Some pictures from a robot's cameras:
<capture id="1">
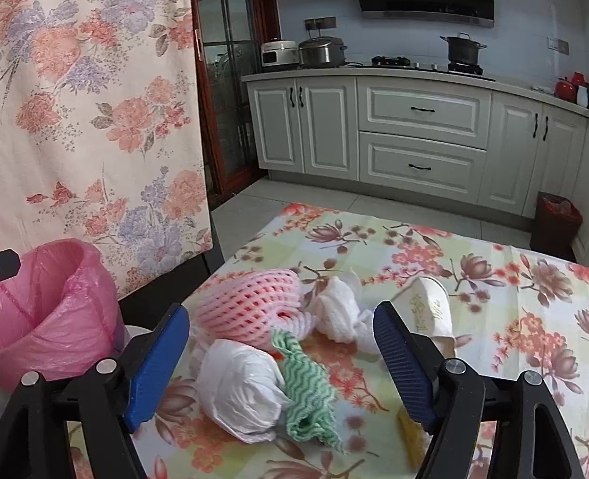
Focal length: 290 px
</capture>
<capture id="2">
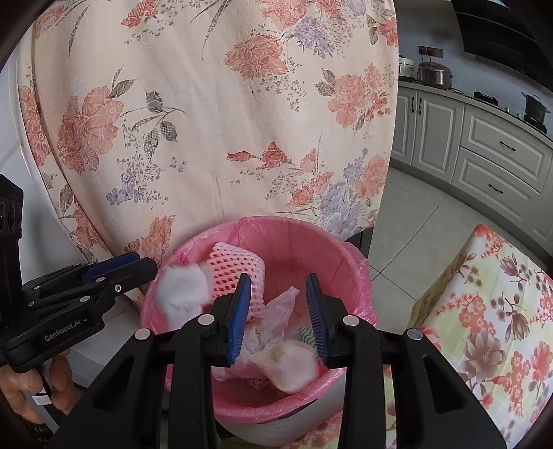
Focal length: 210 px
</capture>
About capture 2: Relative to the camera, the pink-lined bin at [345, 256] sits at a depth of 20.9cm.
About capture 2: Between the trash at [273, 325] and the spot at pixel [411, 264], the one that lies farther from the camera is the spot at pixel [411, 264].
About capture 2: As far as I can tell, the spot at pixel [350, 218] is 52.5cm from the camera.
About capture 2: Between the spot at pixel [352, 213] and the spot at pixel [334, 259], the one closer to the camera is the spot at pixel [334, 259].
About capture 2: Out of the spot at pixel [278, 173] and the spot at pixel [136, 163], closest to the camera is the spot at pixel [136, 163].
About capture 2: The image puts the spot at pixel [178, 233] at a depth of 29.5cm.
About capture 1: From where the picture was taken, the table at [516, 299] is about 26.9cm away.
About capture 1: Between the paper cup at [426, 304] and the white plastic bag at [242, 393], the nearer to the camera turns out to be the white plastic bag.
